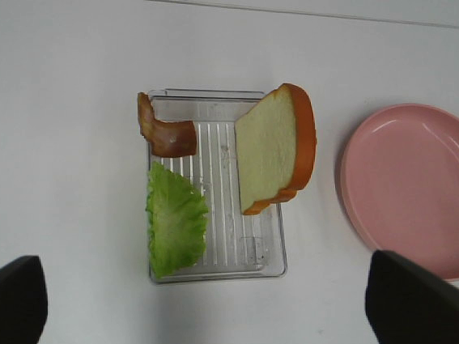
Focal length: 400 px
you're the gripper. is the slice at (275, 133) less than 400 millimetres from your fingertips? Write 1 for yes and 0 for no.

1

